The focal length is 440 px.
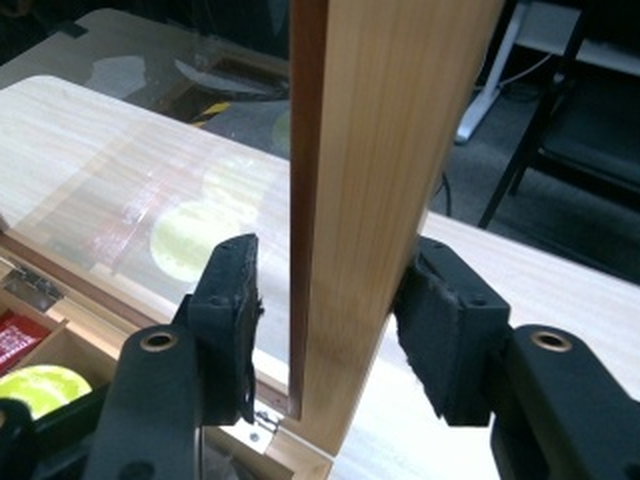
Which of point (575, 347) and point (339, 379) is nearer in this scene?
point (575, 347)

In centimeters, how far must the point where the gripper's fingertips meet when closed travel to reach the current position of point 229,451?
12.8

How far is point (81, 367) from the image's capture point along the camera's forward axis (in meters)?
0.229

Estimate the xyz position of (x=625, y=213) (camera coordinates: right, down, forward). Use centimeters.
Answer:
(95.9, -8.6, 143.3)

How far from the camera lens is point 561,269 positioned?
0.376 metres

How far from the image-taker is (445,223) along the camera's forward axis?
1.320 feet

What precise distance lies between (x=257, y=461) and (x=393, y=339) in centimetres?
15.1

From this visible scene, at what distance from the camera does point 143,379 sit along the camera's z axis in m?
0.058

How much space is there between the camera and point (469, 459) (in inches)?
10.35

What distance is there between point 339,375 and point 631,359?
29.6 cm

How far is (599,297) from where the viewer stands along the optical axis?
358 mm

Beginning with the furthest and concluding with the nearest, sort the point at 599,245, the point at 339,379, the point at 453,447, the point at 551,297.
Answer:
the point at 599,245 > the point at 551,297 > the point at 453,447 > the point at 339,379

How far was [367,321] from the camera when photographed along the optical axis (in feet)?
0.309

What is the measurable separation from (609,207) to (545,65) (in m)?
0.676

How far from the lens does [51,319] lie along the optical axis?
0.712 feet

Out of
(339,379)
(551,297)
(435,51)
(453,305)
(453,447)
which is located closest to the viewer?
(435,51)

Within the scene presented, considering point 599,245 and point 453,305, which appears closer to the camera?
point 453,305

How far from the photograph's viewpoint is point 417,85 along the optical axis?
0.056 m

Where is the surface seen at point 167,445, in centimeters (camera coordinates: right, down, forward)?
(-1.7, 2.3, 4.7)

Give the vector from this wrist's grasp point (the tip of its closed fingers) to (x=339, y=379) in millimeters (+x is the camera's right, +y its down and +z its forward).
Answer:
(5, 33, 12)

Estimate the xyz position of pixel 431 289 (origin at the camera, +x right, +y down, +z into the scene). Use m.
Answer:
(0.020, 0.009, 0.080)

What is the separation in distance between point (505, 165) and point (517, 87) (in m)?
0.604

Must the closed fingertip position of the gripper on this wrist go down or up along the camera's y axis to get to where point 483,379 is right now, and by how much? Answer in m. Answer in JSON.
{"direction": "down", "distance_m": 0.017}

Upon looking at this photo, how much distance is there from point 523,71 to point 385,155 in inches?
80.04

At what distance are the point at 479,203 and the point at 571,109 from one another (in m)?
0.446

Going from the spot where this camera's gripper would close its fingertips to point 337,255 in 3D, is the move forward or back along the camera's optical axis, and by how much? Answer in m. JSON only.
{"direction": "back", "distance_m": 0.029}

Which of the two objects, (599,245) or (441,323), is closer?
(441,323)
